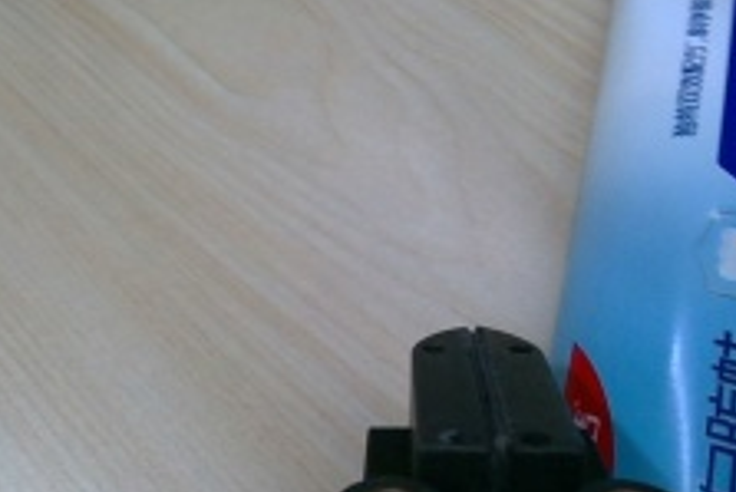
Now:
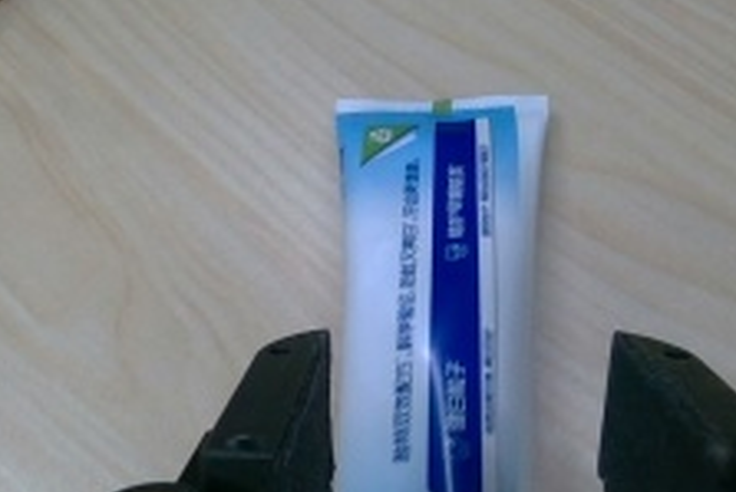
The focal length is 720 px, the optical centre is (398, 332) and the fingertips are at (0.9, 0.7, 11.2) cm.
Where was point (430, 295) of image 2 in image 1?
out of view
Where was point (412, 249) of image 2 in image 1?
out of view
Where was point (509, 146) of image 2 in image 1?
out of view
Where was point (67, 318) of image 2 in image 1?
[263, 88]
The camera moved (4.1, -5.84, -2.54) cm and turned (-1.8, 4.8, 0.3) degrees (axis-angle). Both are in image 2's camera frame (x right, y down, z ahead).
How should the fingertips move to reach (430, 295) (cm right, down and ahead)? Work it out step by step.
In image 1: out of view, so can't triangulate
Depth by eye ≈ 15.7 cm
Right of the camera = (x − centre x) × depth / focal length = (430 − 398) × 15.7 / 720 = 0.7 cm
Down from the camera = (y − centre y) × depth / focal length = (295 − 332) × 15.7 / 720 = -0.8 cm
Offset = (right, down, depth) − fingertips = (0.7, -0.8, 15.7) − (0.9, 0.7, 11.2) = (-0.2, -1.5, 4.5) cm
Between the fingers? no
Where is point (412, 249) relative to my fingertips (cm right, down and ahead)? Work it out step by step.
In image 1: out of view, so can't triangulate
Depth by eye ≈ 16.4 cm
Right of the camera = (x − centre x) × depth / focal length = (412 − 398) × 16.4 / 720 = 0.3 cm
Down from the camera = (y − centre y) × depth / focal length = (249 − 332) × 16.4 / 720 = -1.9 cm
Offset = (right, down, depth) − fingertips = (0.3, -1.9, 16.4) − (0.9, 0.7, 11.2) = (-0.6, -2.6, 5.2) cm
Between the fingers? no
